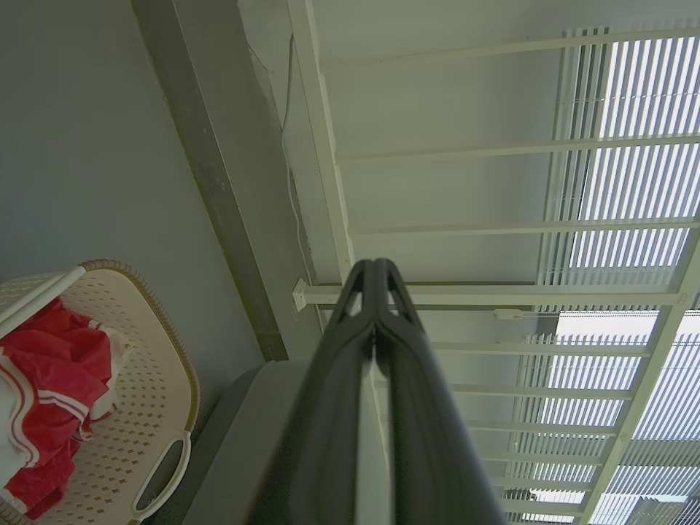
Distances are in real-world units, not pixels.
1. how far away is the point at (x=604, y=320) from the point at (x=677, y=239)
29.2 cm
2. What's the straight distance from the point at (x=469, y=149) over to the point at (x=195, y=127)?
61.9 cm
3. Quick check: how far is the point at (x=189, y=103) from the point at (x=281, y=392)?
57.9 cm
